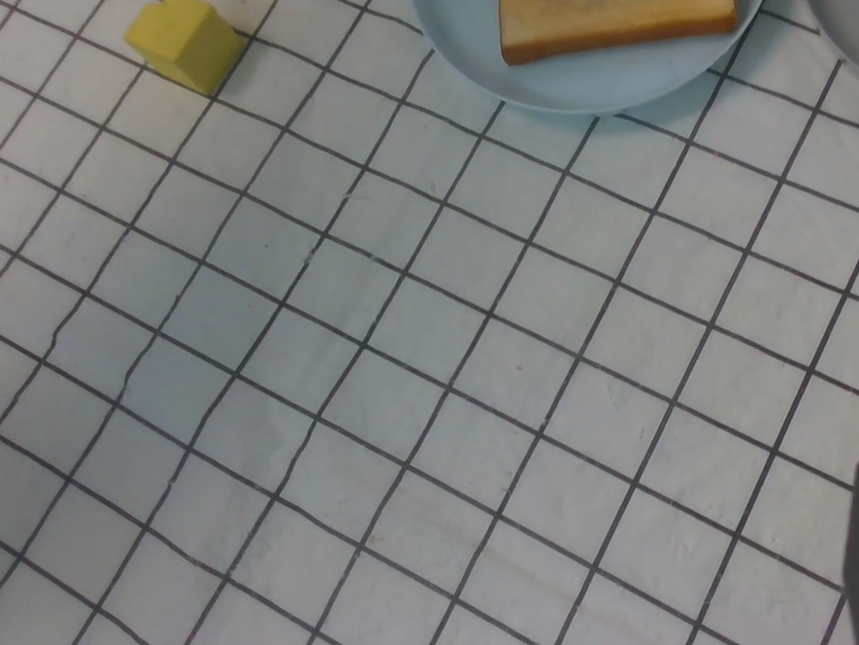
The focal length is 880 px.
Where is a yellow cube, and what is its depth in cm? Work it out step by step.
Location: (186, 41)
Edges: (161, 74), (210, 4)
Apparent size = √((210 − 161)² + (74 − 4)²) = 85 px
Actual size ≈ 4.5 cm
Distance from the camera = focal length × actual size ÷ apparent size = 880 × 4.5 ÷ 85 = 46.6 cm
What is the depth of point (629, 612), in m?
0.373
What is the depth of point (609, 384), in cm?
40.2
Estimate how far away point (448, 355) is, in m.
0.416
